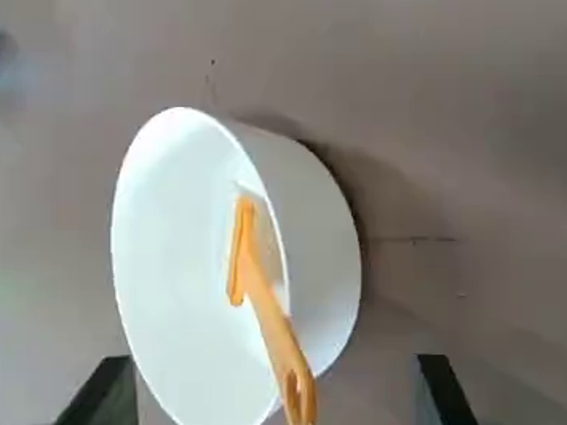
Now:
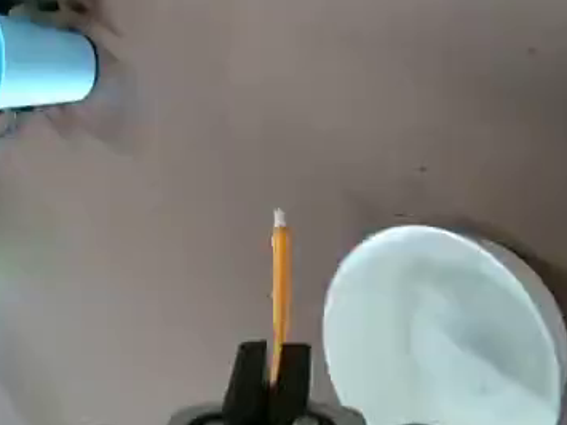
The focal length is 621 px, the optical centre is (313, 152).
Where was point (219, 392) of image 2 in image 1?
[95, 367]
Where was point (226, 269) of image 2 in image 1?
[89, 228]
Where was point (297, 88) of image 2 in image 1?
[120, 13]
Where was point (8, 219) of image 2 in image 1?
out of view
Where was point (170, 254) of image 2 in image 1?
[52, 226]
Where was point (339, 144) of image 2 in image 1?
[153, 61]
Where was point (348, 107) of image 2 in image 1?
[156, 18]
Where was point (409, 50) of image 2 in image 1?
out of view
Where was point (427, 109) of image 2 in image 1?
out of view
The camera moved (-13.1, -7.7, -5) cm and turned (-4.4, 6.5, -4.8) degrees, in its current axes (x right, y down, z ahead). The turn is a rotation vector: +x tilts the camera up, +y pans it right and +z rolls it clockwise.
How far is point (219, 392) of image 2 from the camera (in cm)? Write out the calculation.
In image 1: (95, 367)
Lens distortion: small
With the camera's turn undone = (95, 367) rotated by (4.4, -6.5, 4.8) degrees = (2, 302)
Parallax in x = 2 - 219 = -217 px
Pixels from centre = 2 - 313 = -311 px
Depth = (focal length * move right - pixels from centre * move ahead) / parallax = (621 * (-13.1) - (-311) * (-5)) / (-217) = (-8135.1 - 1555) / (-217) = -9690.1 / (-217) = 44.7 cm
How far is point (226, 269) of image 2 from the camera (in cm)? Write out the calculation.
In image 1: (89, 228)
Lens distortion: small
With the camera's turn undone = (89, 228) rotated by (4.4, -6.5, 4.8) degrees = (3, 160)
Parallax in x = 3 - 226 = -223 px
Pixels from centre = 3 - 313 = -310 px
Depth = (focal length * move right - pixels from centre * move ahead) / parallax = (621 * (-13.1) - (-310) * (-5)) / (-223) = (-8135.1 - 1550) / (-223) = -9685.1 / (-223) = 43.4 cm
